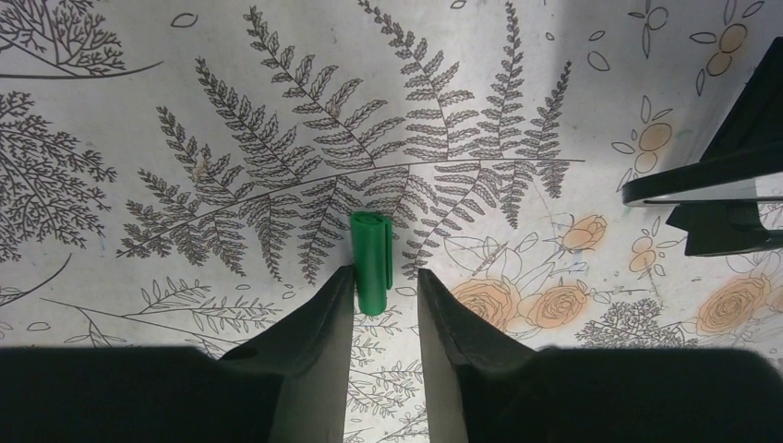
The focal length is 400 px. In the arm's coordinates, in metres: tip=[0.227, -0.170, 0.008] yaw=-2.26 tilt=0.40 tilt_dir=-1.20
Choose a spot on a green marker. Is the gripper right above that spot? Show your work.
Green marker: pixel (370, 225)
Spot straight below the gripper: (387, 275)
Gap right in the image ≈ -0.006 m
Gap up in the image ≈ 0.025 m
Image right, in the arm's axes = (cos(yaw), sin(yaw)) = (cos(-2.26), sin(-2.26)) = (-0.636, -0.772)
Image up, in the arm's axes = (-sin(yaw), cos(yaw)) = (0.772, -0.636)
Move = gap right × image right + gap up × image up = -0.006 × (-0.636, -0.772) + 0.025 × (0.772, -0.636) = (0.023, -0.011) m
Target = tip + move = (0.227, -0.170) + (0.023, -0.011) = (0.250, -0.181) m
Length of the move = √(0.023² + (-0.011)²) = 0.025 m
Lined up (within 0.02 m)? 0.025 ≥ 0.02, so no
